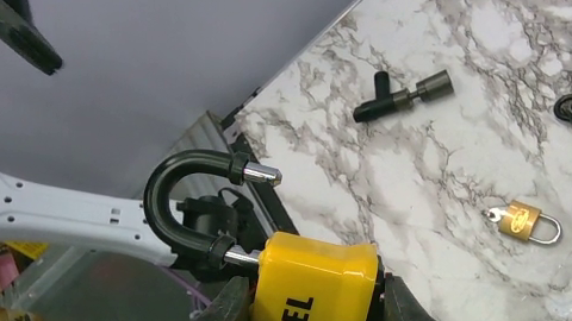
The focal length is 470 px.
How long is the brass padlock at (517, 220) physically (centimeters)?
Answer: It's about 7.6 cm long.
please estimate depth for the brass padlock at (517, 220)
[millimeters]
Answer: I'd estimate 476 mm.
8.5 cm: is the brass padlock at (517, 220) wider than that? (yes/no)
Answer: No.
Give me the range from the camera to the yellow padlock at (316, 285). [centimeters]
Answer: I'd say 13.4 cm.
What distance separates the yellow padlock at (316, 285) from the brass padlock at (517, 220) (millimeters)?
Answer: approx 390 mm
